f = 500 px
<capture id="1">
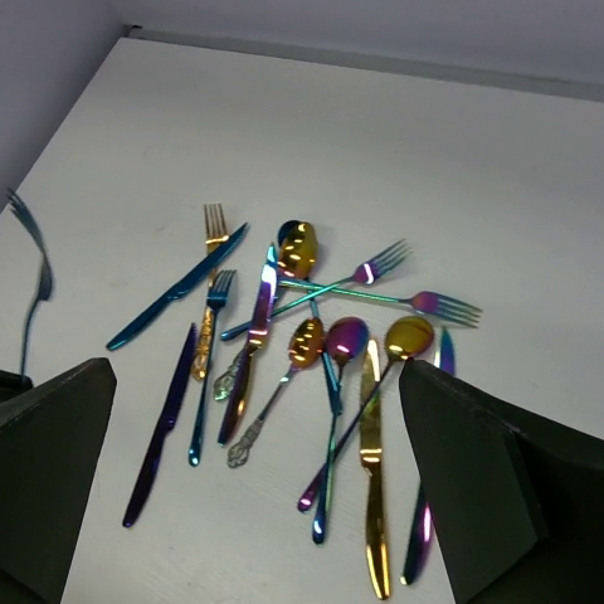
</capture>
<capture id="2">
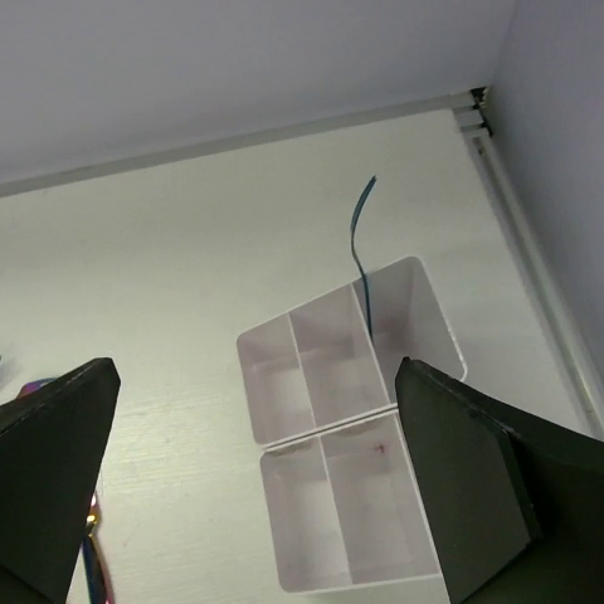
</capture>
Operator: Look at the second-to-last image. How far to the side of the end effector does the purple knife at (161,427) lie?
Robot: 3.8 inches left
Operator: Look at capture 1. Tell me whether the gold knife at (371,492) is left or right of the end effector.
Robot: Right
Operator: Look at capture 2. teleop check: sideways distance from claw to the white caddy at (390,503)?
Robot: 4.3 inches right
